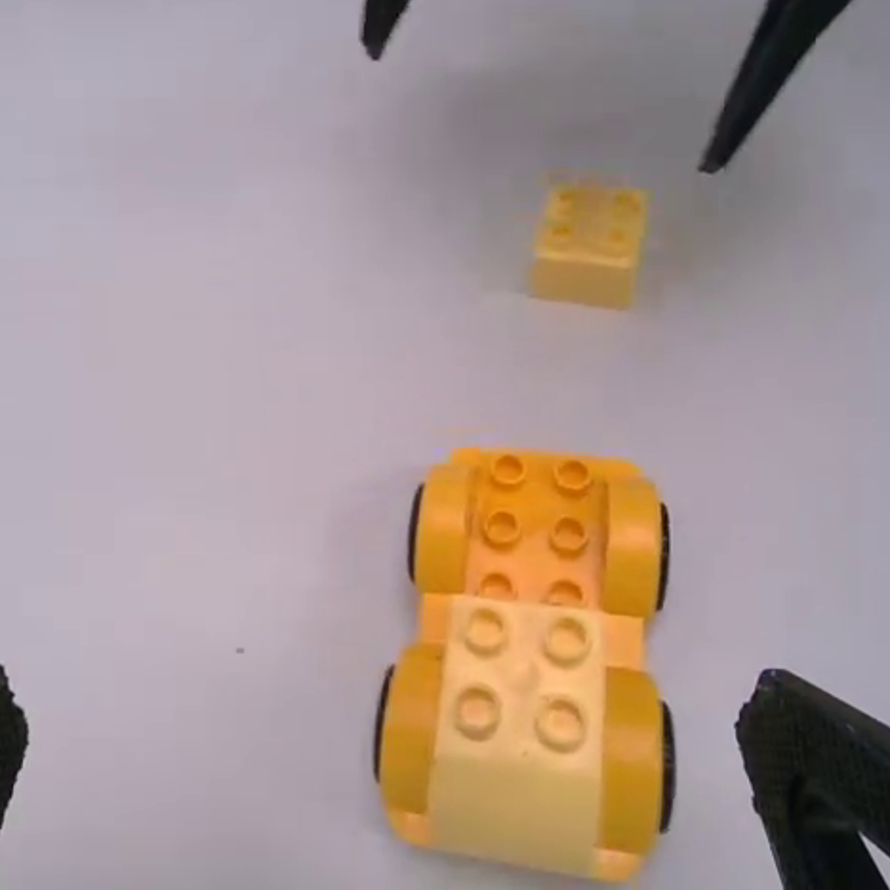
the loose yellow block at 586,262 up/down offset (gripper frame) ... up: 2.1cm
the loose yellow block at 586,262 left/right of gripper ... right
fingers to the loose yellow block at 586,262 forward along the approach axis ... 15.9cm
